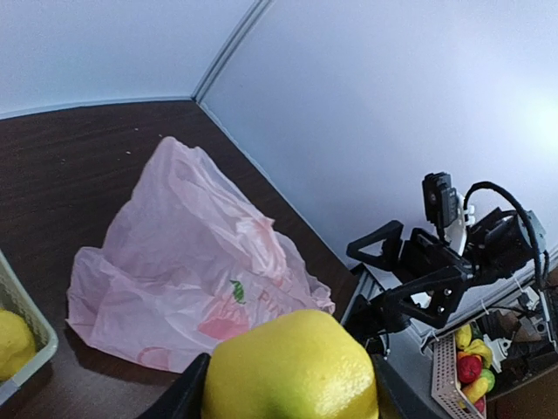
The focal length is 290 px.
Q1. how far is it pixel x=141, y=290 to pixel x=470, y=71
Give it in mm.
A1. 740

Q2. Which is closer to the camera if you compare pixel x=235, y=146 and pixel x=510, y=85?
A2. pixel x=510, y=85

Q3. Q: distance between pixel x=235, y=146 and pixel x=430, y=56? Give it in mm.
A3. 551

